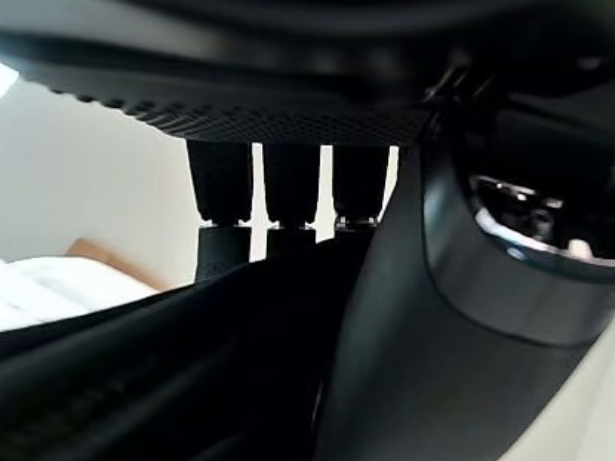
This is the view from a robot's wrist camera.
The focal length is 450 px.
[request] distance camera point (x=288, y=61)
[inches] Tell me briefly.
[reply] Measured from the camera, point (x=288, y=61) is 2.4 inches away.
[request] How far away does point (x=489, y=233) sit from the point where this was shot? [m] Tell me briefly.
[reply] From where the picture was taken, point (x=489, y=233) is about 0.053 meters away.
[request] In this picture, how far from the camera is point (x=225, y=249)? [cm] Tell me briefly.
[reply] The z-distance from the camera to point (x=225, y=249) is 14.0 centimeters.
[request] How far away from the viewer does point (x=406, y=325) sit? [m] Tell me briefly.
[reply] The depth of point (x=406, y=325) is 0.066 meters.
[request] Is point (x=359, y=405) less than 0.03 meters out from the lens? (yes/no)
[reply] no
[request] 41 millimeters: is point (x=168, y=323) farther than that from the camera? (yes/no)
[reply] yes
